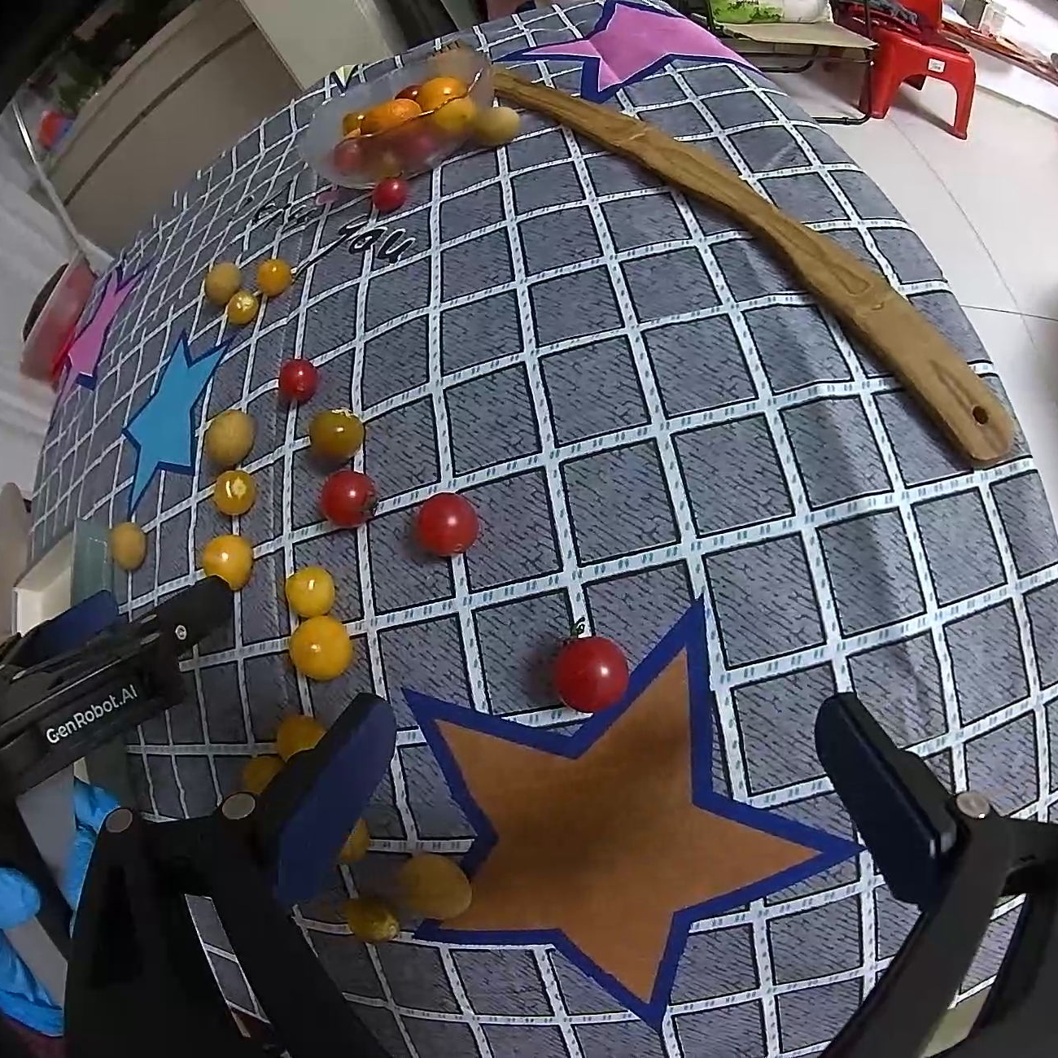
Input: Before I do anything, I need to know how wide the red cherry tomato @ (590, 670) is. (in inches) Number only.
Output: 0.9
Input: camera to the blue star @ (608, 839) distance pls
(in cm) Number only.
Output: 14.5
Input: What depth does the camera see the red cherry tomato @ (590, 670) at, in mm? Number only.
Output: 140
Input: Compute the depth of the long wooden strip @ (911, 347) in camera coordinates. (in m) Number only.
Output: 0.150
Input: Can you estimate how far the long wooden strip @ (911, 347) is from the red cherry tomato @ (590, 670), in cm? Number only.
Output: 16.2
